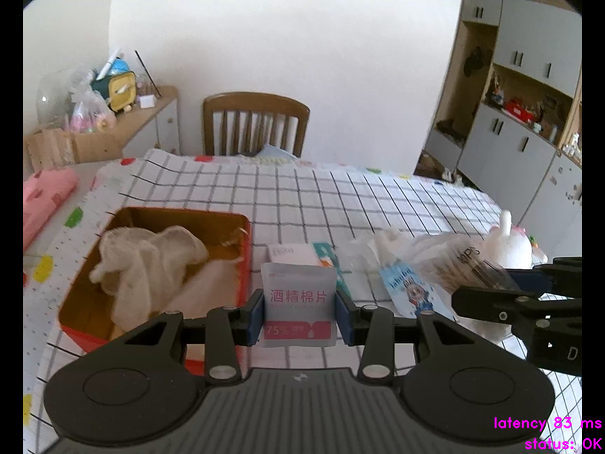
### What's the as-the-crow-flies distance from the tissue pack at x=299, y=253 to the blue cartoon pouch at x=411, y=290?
The Euclidean distance from the tissue pack at x=299, y=253 to the blue cartoon pouch at x=411, y=290 measures 0.148 meters.

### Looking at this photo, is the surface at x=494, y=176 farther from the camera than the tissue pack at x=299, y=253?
yes

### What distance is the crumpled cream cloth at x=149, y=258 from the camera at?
The distance between the lens and the crumpled cream cloth at x=149, y=258 is 0.247 meters.

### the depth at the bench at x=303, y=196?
Seen from the camera, the bench at x=303, y=196 lies at a depth of 0.468 meters.

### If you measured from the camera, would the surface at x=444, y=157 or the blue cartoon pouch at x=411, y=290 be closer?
The surface at x=444, y=157 and the blue cartoon pouch at x=411, y=290 differ in depth, and the closer of them is the blue cartoon pouch at x=411, y=290.

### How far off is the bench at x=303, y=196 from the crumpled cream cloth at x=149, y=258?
From the crumpled cream cloth at x=149, y=258 to the bench at x=303, y=196 it is 0.293 meters.

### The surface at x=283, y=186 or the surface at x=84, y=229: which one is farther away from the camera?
Between the surface at x=283, y=186 and the surface at x=84, y=229, the one lying at greater depth is the surface at x=283, y=186.

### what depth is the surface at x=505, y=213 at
From the lens, the surface at x=505, y=213 is about 0.340 meters away.

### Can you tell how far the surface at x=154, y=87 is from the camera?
Measured from the camera, the surface at x=154, y=87 is 0.832 meters away.

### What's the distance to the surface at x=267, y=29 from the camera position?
The camera's distance to the surface at x=267, y=29 comes out to 0.838 meters.

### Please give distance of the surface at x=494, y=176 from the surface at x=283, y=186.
A straight line from the surface at x=494, y=176 to the surface at x=283, y=186 would be 2.350 meters long.

